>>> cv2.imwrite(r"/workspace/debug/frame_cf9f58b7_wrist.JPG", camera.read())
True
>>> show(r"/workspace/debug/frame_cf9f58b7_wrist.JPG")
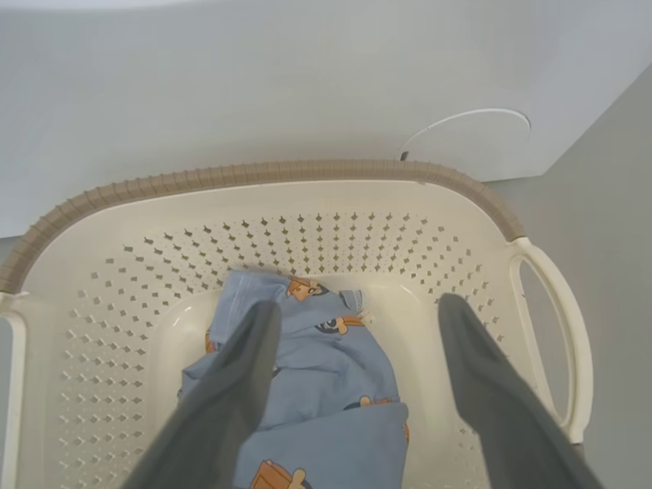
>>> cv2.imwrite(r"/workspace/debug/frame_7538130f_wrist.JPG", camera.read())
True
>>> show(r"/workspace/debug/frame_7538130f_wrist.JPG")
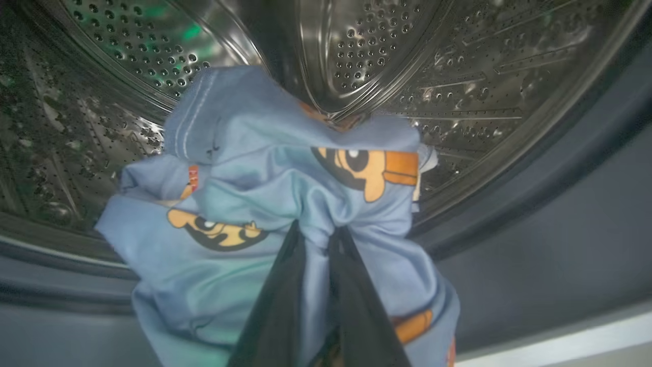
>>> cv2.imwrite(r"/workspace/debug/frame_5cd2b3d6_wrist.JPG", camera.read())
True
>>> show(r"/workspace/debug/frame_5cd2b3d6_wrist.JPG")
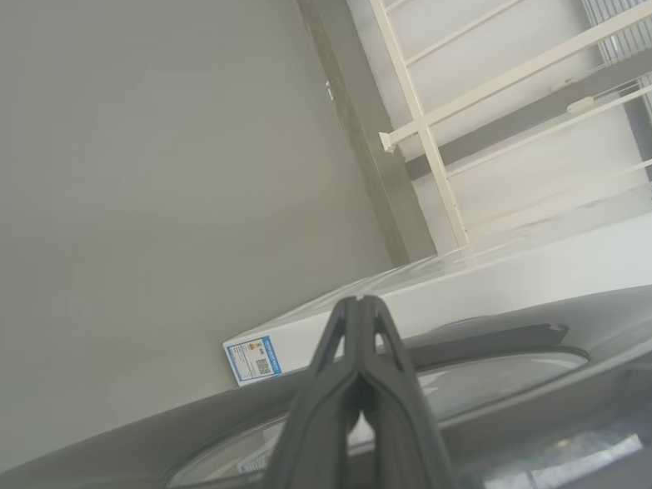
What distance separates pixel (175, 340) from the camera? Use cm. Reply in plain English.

68.8 cm, roughly.

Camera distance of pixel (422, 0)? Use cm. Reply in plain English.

It's about 100.3 cm away.

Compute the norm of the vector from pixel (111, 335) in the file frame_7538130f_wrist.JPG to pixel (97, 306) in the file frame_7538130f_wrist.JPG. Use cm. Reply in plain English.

Approximately 1.9 cm.

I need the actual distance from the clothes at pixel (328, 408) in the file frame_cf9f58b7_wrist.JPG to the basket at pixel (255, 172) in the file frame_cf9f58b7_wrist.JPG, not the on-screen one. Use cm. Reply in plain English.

About 16.3 cm apart.

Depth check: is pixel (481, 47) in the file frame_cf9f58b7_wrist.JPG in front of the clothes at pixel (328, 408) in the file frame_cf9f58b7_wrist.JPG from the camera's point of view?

yes

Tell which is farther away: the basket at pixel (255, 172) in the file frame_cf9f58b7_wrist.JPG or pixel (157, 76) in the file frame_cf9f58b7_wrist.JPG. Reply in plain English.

I think the basket at pixel (255, 172) in the file frame_cf9f58b7_wrist.JPG.

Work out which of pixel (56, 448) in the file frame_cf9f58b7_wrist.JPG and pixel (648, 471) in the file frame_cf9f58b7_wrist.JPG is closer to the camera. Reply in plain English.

The closer one is pixel (56, 448) in the file frame_cf9f58b7_wrist.JPG.

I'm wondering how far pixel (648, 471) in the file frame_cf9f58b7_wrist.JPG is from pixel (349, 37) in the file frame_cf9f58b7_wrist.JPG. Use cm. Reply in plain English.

About 36.4 cm.

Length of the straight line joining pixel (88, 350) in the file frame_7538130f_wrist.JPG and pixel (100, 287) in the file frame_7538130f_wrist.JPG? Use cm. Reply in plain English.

roughly 3.6 cm

